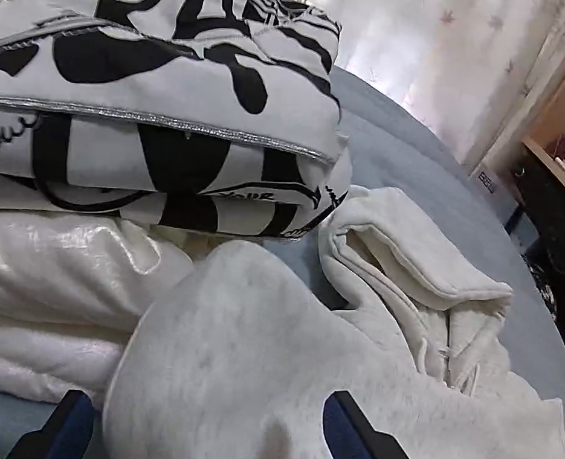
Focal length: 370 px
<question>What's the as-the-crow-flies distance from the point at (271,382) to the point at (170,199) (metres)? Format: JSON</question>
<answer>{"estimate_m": 0.083}</answer>
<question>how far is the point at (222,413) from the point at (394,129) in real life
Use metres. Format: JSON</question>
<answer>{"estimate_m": 0.832}</answer>
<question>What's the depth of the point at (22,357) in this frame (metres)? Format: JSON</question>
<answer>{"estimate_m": 0.131}</answer>
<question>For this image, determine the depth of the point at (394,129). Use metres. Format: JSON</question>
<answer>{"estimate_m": 0.842}</answer>
